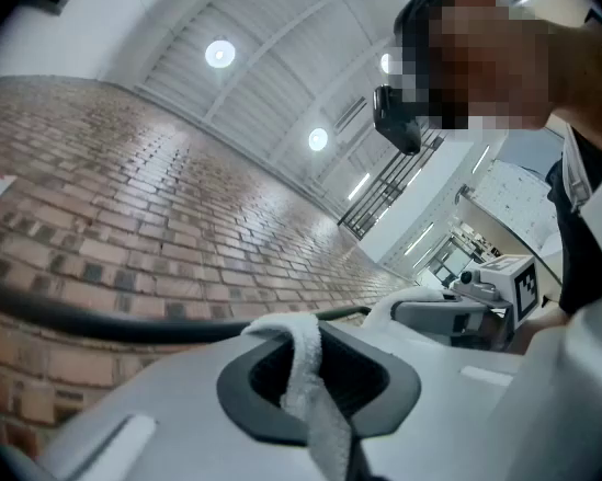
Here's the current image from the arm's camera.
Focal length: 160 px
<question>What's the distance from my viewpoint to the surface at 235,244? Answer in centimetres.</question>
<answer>63.1 centimetres.</answer>
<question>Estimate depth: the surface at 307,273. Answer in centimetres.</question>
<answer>86.4 centimetres.</answer>
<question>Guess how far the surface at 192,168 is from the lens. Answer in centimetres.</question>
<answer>93.2 centimetres.</answer>
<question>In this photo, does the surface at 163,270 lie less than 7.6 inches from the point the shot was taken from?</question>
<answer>No.</answer>
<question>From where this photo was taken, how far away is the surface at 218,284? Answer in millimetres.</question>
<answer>423 millimetres.</answer>
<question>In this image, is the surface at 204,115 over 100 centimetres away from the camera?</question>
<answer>Yes.</answer>
